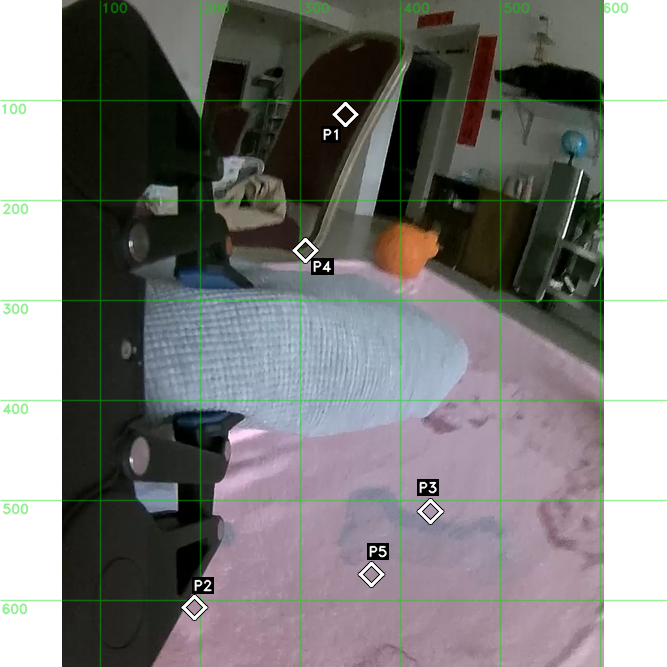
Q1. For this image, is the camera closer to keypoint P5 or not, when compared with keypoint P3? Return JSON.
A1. {"value": true}

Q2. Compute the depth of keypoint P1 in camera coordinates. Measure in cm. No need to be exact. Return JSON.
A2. {"value_cm": 64}

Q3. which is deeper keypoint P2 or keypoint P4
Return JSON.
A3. {"value": "keypoint P4"}

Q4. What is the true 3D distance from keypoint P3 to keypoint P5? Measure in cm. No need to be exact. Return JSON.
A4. {"value_cm": 6}

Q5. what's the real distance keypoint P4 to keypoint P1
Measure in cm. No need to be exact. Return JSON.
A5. {"value_cm": 30}

